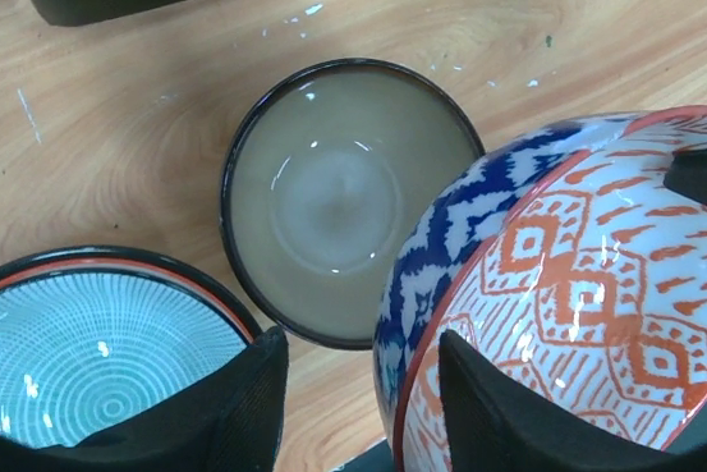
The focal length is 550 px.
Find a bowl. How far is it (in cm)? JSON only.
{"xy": [356, 141], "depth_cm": 25.9}
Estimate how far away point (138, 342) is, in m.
0.177
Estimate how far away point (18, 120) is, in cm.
22.2
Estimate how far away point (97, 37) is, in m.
0.229
